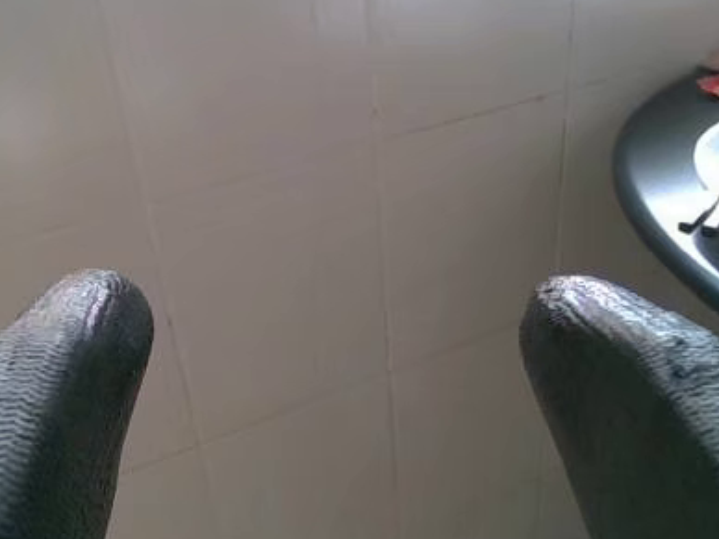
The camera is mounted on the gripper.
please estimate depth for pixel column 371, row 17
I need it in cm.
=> 54 cm
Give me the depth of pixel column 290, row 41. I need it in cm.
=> 52 cm
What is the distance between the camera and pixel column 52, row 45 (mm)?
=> 442 mm
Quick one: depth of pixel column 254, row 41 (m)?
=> 0.50 m
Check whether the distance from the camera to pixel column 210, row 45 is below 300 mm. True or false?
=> false
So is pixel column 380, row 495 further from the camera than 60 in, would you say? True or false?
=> false
